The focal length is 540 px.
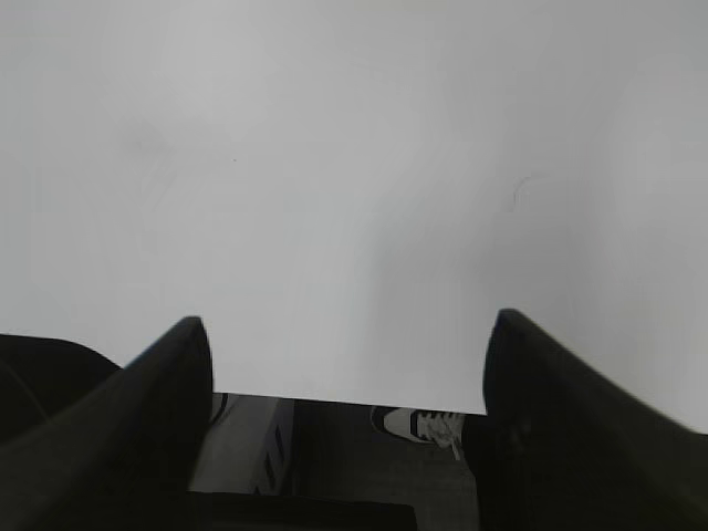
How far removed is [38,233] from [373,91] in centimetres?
18.7

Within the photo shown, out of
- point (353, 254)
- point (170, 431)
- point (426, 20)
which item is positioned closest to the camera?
point (170, 431)

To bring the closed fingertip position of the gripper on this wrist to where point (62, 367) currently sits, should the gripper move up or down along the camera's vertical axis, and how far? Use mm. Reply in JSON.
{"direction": "down", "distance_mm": 43}

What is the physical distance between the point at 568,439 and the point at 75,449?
0.07m

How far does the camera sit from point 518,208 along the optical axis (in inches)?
11.11

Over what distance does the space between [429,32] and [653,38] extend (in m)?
0.11

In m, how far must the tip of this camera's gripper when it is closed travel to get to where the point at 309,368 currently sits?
0.19

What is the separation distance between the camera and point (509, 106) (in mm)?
269

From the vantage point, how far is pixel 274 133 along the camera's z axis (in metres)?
0.27

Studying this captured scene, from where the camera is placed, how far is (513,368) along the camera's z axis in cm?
10.6

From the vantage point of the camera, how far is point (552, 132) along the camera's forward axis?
0.27 metres

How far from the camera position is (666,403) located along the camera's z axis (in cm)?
31.2

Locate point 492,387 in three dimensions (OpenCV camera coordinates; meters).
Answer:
(0.030, 0.031, 0.118)

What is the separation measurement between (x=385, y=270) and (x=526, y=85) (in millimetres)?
116

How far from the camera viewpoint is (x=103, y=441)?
72 millimetres

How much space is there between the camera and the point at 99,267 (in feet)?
0.95

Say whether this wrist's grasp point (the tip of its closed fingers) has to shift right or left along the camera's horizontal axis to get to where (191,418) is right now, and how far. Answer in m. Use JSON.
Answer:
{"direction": "left", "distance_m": 0.031}

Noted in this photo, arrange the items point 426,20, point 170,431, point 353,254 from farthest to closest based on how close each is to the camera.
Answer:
point 353,254 > point 426,20 > point 170,431

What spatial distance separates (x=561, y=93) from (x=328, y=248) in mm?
139

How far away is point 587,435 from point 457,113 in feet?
0.70

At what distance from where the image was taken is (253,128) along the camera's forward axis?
10.63 inches

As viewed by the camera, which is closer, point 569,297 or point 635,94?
point 635,94

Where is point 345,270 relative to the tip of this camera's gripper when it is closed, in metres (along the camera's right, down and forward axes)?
(-0.005, -0.012, 0.169)

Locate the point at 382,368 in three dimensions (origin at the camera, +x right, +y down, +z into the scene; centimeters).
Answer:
(1.5, 7.0, 30.6)

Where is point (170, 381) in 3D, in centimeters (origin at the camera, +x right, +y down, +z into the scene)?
(-3.2, 2.3, 9.4)

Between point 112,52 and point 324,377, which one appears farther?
point 324,377

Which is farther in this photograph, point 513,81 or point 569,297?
point 569,297
